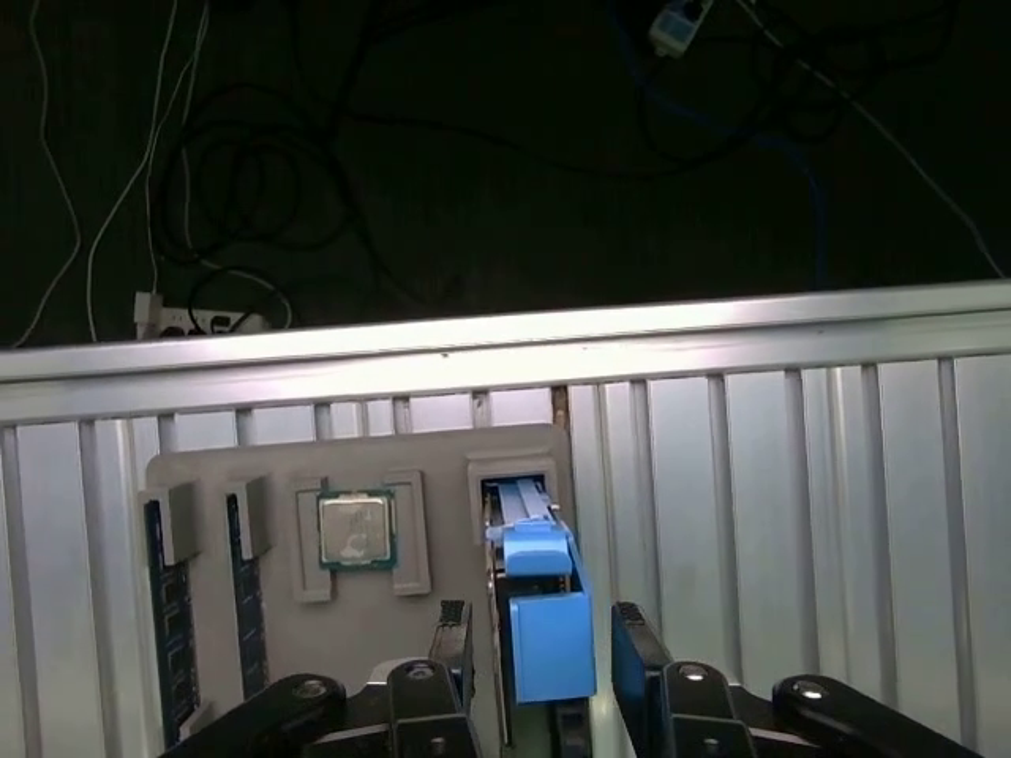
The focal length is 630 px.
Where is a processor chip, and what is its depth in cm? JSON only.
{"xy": [356, 520], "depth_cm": 29.3}
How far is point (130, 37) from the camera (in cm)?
115.3
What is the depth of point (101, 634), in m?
0.313
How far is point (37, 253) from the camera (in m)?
1.153
